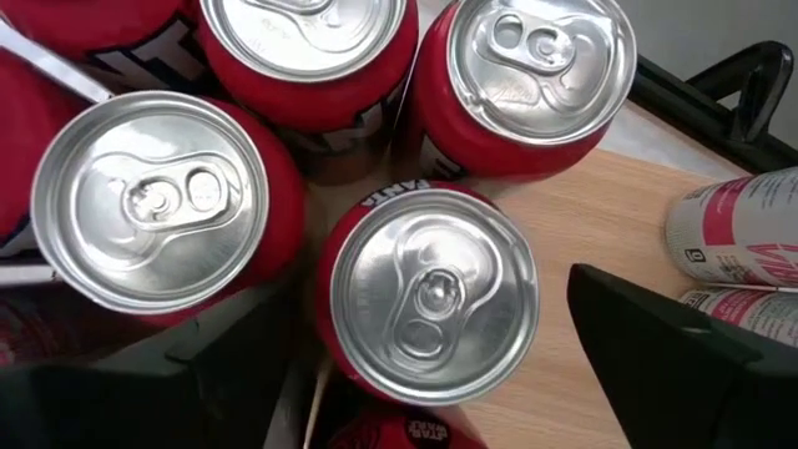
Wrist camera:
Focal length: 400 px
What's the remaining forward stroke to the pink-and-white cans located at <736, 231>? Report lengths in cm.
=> About 8.4cm
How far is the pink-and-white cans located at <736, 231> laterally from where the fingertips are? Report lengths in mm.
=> 154mm right
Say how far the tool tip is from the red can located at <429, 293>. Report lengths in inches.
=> About 0.4in
